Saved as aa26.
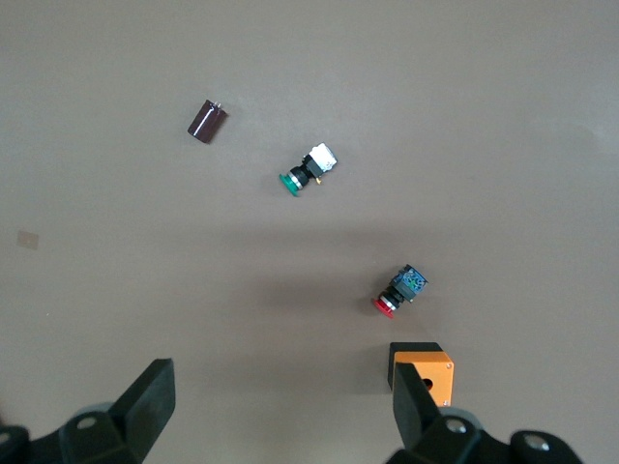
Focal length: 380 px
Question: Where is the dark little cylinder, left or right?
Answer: left

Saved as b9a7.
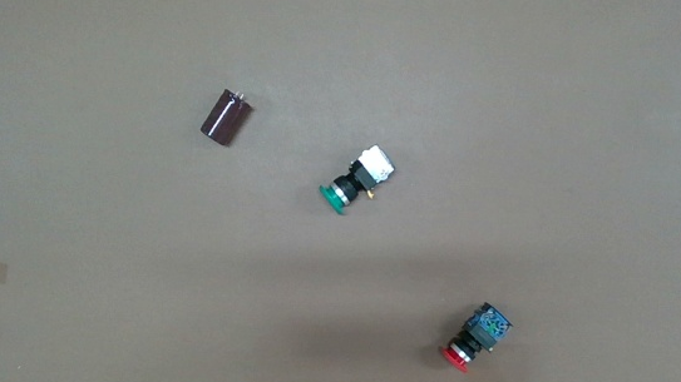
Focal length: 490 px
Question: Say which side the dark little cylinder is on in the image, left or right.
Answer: left

